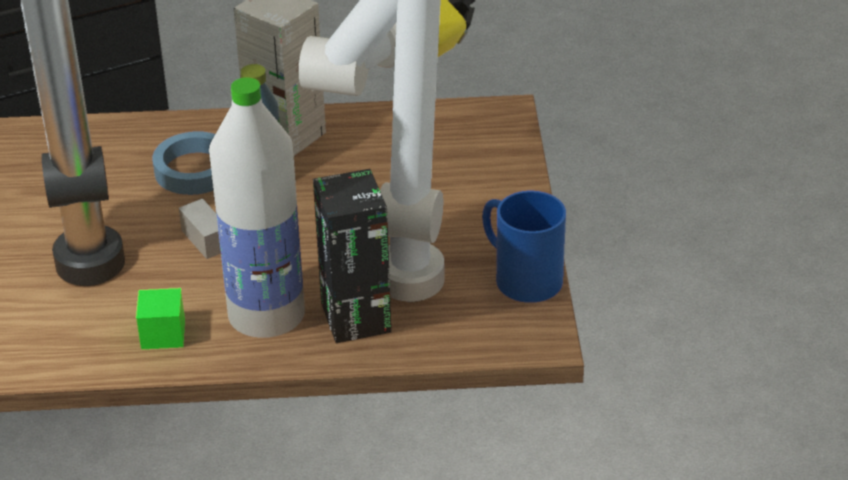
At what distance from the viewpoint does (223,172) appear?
185.9cm

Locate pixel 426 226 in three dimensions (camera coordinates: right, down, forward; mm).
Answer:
(3, -15, 1969)

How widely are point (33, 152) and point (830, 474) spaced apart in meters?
1.48

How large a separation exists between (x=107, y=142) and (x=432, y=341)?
57.1cm

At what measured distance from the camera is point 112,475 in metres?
3.01

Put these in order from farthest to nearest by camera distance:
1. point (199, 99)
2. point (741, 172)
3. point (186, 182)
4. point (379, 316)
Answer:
point (199, 99) > point (741, 172) > point (186, 182) > point (379, 316)

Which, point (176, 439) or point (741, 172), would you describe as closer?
point (176, 439)

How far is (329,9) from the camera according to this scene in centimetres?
416.8

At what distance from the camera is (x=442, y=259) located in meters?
2.04

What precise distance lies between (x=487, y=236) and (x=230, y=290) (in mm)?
314

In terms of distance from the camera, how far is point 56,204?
1999 millimetres

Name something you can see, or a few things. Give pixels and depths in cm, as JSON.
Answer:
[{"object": "block", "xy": [160, 318], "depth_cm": 195.4}, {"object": "mug", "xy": [528, 244], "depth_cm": 198.0}]

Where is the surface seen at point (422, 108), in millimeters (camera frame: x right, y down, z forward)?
(-2, -143, 1922)

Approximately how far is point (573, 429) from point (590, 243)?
516 mm

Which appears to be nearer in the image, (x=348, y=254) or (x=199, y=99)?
(x=348, y=254)

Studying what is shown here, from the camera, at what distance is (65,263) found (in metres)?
2.05

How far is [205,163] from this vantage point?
7.386 ft

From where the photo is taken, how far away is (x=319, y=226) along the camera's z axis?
1.94m
